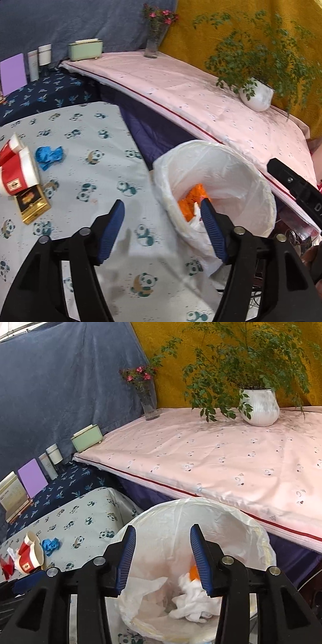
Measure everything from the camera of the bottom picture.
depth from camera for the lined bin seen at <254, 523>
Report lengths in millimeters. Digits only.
209
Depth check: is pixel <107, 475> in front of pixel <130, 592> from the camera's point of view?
No.
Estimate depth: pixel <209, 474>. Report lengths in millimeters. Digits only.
324
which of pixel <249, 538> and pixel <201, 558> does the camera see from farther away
pixel <249, 538>
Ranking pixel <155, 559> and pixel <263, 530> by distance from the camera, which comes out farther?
pixel <155, 559>
